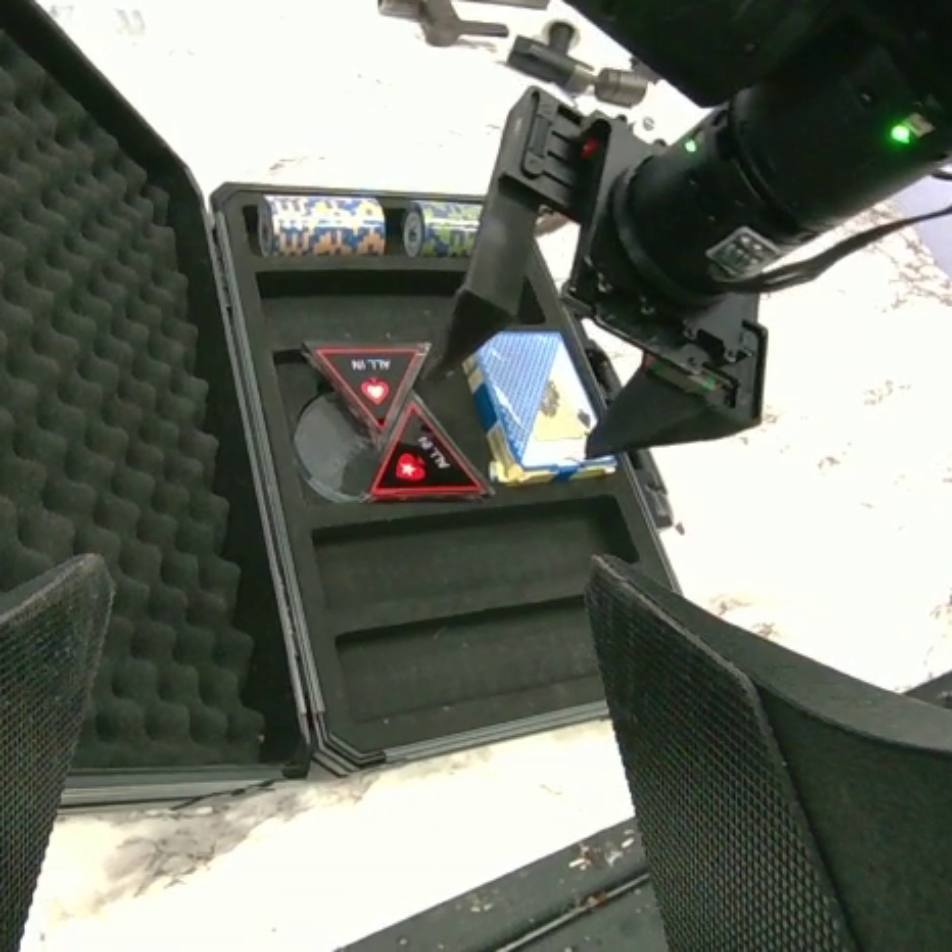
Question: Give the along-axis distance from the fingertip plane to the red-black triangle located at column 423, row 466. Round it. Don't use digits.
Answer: Eighteen centimetres.

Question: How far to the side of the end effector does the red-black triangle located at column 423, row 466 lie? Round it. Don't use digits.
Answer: Right by three centimetres.

